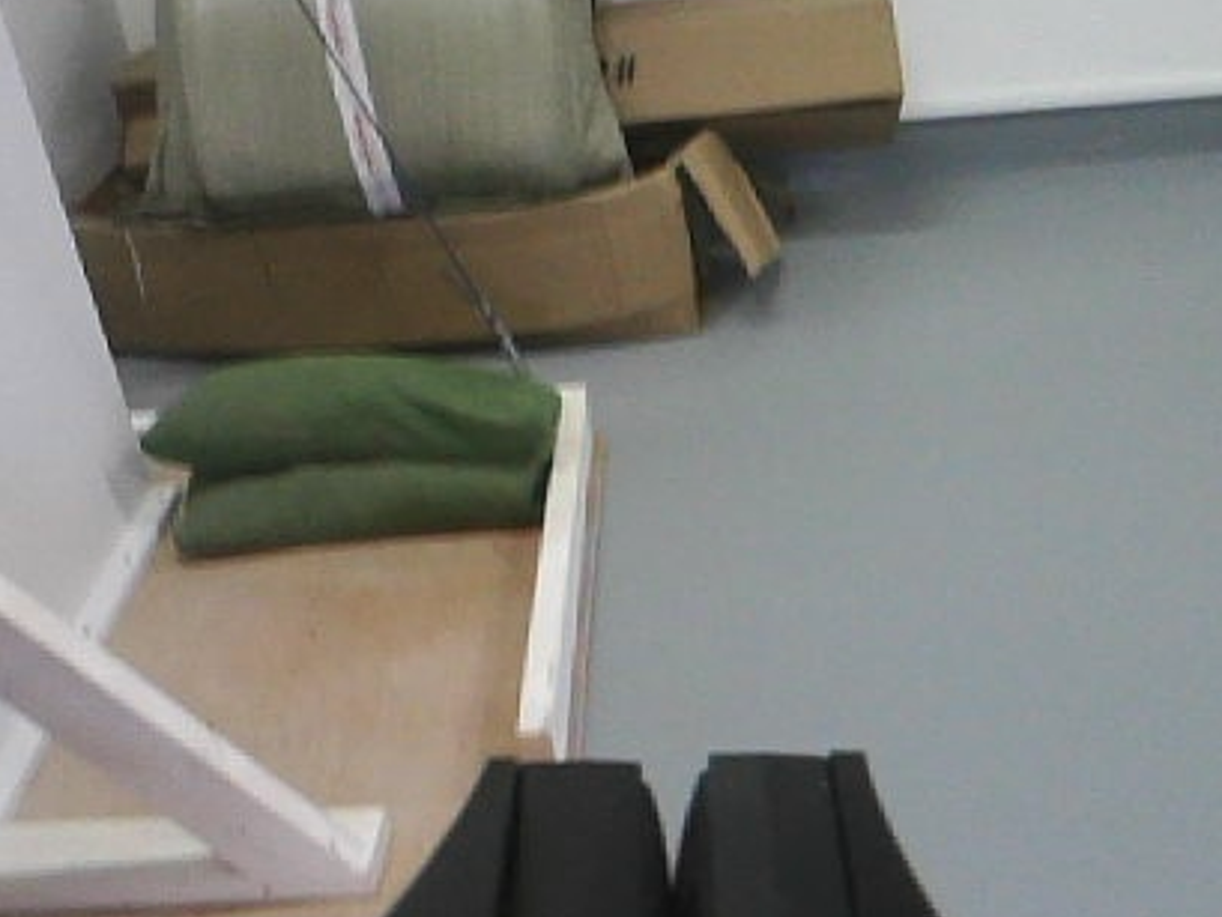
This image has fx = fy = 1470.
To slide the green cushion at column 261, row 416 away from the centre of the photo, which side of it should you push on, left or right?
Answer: right
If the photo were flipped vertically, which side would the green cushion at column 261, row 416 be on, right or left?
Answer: left
